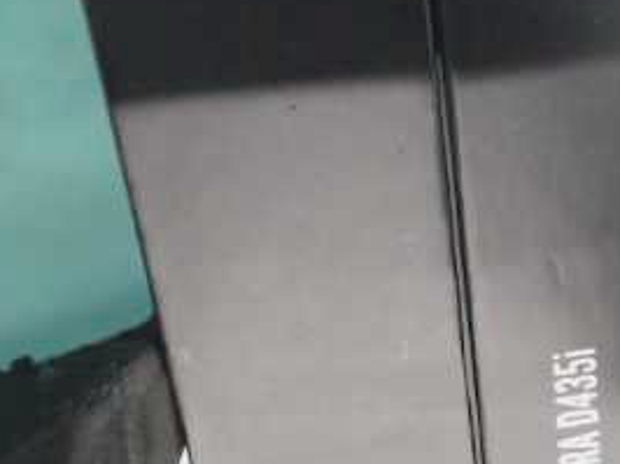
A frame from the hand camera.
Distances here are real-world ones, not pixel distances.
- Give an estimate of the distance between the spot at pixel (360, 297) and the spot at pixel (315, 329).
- 0.6 cm
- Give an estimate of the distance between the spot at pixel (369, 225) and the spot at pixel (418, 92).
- 1.5 cm
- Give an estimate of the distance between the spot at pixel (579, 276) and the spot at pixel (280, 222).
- 3.0 cm
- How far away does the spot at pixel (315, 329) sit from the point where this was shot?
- 14.9 cm
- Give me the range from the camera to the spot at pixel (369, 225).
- 14.3 cm
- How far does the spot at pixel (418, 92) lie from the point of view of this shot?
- 13.5 cm
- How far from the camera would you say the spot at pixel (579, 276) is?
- 14.5 cm
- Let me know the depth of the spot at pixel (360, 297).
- 14.7 cm
